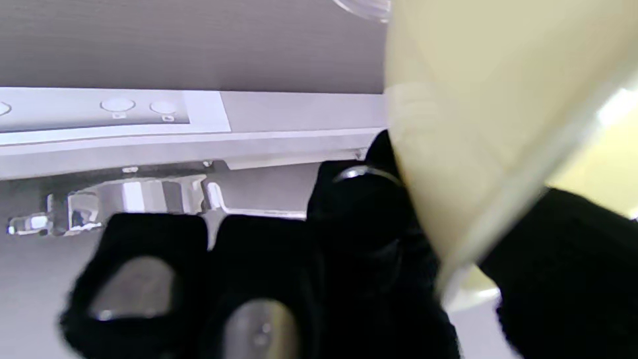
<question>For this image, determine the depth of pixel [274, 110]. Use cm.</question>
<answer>The depth is 42.8 cm.</answer>
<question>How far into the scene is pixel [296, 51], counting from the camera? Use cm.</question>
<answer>I'd say 37.5 cm.</answer>
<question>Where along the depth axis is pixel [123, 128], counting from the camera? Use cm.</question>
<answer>About 33.6 cm.</answer>
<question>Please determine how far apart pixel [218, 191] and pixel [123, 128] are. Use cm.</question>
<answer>Around 11.1 cm, point to point.</answer>
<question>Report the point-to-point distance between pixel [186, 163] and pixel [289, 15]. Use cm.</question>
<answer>Around 16.9 cm.</answer>
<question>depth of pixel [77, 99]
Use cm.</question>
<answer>Around 32.9 cm.</answer>
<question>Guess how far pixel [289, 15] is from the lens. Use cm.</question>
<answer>Its depth is about 31.6 cm.</answer>
